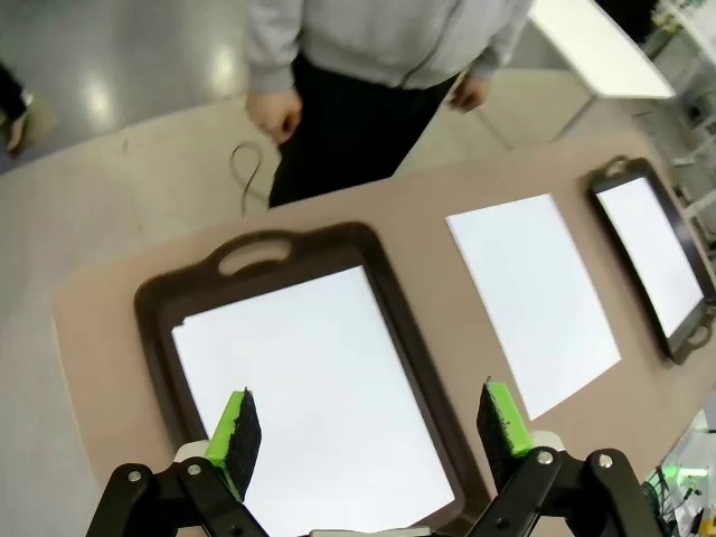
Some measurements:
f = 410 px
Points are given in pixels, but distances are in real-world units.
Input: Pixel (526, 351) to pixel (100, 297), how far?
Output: about 53.8 centimeters
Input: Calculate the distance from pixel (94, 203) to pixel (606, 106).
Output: about 314.2 centimeters
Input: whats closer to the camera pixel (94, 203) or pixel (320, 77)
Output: pixel (320, 77)
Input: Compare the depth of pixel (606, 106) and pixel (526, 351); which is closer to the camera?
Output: pixel (526, 351)
